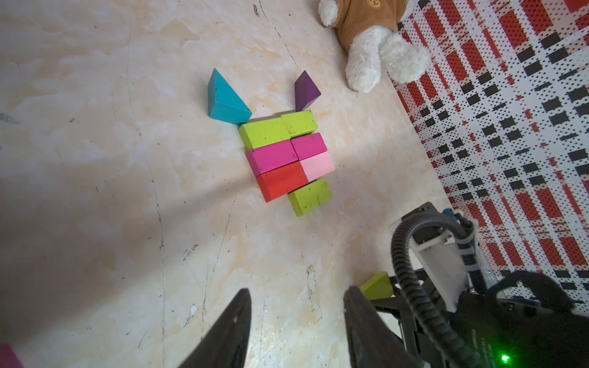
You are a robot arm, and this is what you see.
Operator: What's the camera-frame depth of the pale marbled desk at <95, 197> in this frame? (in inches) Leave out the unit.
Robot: 6.3
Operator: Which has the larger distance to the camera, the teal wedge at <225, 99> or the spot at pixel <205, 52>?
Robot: spot at pixel <205, 52>
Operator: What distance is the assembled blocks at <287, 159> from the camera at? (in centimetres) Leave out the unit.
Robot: 26.0
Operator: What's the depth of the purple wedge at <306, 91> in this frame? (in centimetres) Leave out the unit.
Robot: 30.3
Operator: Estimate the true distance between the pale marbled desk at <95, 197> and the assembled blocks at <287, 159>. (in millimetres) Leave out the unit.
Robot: 179
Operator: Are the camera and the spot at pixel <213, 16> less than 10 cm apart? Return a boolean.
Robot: False
